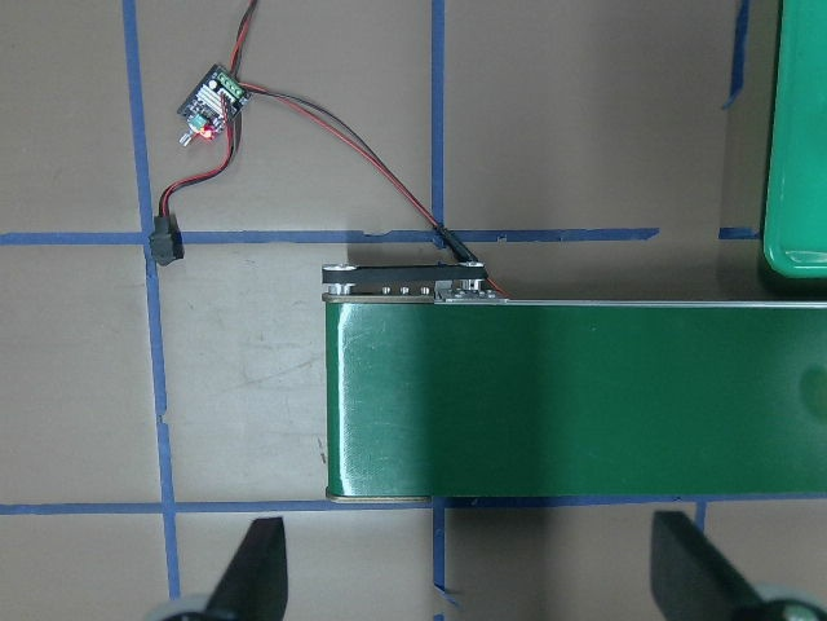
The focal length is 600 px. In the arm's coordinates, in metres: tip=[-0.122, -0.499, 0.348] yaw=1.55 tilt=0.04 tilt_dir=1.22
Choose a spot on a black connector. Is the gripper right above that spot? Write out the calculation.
Black connector: pixel (164, 239)
Going straight down, the gripper lands at: (422, 344)
Gap right in the image ≈ -0.202 m
Gap up in the image ≈ 0.079 m
Image right, in the arm's axes = (cos(yaw), sin(yaw)) = (cos(1.55), sin(1.55)) = (0.021, 1.000)
Image up, in the arm's axes = (-sin(yaw), cos(yaw)) = (-1.000, 0.021)
Move = gap right · image right + gap up · image up = -0.202 · (0.021, 1.000) + 0.079 · (-1.000, 0.021) = (-0.083, -0.200) m
Goal = tip + move = (-0.122, -0.499) + (-0.083, -0.200) = (-0.205, -0.699) m
Length of the move = √((-0.083)² + (-0.200)²) = 0.217 m
Lined up (within 0.02 m)? 0.217 ≥ 0.02, so no
